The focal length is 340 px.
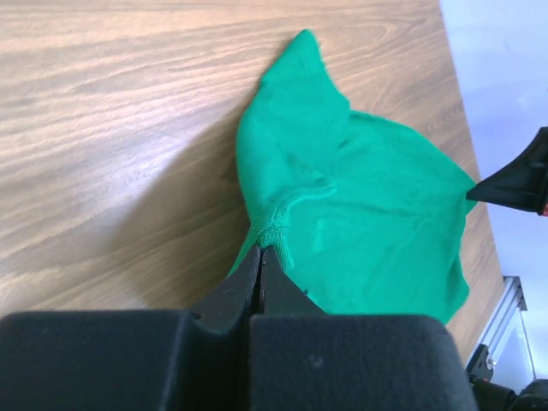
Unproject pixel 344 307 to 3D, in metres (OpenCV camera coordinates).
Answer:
(0.077, 0.110, 0.378)

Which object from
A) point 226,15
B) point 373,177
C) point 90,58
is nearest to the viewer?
point 90,58

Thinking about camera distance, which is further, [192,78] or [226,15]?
[226,15]

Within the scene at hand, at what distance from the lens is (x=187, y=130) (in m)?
0.279

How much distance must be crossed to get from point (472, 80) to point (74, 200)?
693 mm

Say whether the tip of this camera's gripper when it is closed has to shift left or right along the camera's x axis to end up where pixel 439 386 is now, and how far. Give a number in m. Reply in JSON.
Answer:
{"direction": "right", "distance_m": 0.020}

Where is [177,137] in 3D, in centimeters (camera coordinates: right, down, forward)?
(-8.1, -5.9, 27.3)

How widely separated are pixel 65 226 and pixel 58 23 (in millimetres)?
137

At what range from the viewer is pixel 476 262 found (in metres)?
0.642

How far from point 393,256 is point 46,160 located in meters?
0.388

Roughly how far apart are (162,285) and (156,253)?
2.6 cm

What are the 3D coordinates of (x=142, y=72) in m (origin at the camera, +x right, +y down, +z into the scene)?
(-0.104, -0.107, 0.257)

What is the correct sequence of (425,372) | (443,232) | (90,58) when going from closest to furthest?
(425,372) < (90,58) < (443,232)

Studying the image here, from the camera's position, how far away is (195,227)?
0.916 feet

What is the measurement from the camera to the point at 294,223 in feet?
1.113

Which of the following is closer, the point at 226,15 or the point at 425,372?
the point at 425,372

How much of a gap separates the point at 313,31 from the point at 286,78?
8.7 centimetres

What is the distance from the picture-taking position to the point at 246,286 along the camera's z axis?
9.6cm

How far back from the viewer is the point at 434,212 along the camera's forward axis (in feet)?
1.568

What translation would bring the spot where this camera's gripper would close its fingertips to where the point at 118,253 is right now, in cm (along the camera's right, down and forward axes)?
(-10.8, 1.5, 9.1)

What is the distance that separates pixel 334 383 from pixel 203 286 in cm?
26.5

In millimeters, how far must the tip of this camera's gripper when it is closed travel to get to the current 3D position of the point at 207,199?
150

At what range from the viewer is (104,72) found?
0.786 ft

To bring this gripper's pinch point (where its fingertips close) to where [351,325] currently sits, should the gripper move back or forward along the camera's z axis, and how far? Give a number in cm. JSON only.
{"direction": "back", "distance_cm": 11.6}

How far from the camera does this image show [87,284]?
8.93 inches

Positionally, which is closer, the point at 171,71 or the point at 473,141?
the point at 171,71

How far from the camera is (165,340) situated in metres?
0.033
